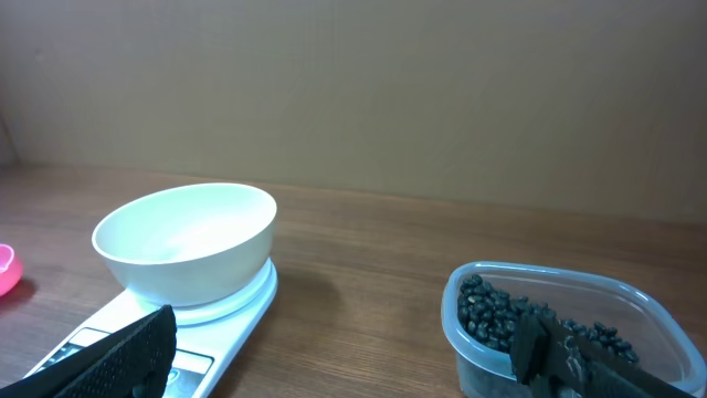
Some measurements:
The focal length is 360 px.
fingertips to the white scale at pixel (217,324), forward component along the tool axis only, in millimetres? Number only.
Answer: 173
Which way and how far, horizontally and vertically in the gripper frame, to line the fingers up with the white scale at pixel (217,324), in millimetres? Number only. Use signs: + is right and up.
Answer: [-121, -166]
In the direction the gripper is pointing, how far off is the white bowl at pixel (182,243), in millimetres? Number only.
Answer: 271
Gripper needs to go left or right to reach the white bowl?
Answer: left
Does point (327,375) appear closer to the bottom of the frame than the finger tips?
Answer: yes
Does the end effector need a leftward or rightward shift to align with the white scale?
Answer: left
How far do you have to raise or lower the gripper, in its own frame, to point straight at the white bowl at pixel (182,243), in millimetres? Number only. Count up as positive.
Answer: -142
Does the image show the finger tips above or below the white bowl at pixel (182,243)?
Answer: below
